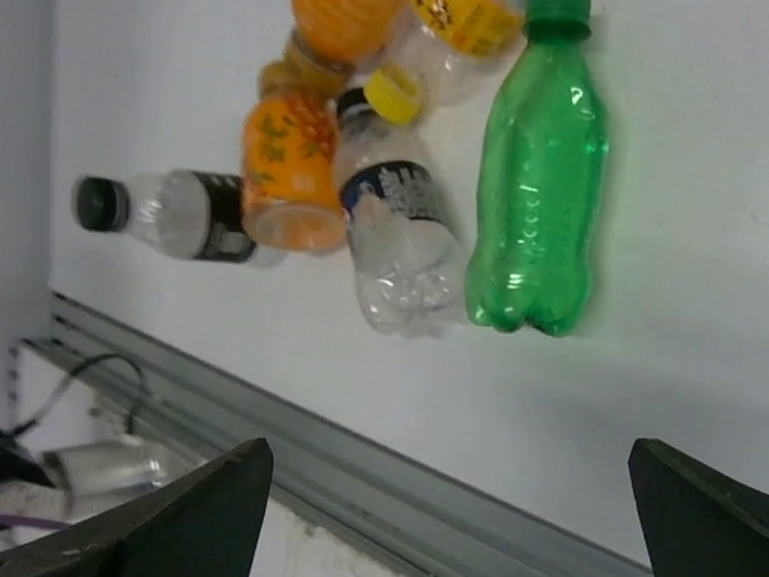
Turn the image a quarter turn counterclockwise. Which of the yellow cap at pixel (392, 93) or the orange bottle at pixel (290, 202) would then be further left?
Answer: the yellow cap
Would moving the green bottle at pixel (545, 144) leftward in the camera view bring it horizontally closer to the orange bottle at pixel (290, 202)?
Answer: yes
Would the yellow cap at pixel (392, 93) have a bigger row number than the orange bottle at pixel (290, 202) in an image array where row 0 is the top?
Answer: no
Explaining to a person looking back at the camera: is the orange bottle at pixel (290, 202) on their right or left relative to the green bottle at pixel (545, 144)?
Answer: right
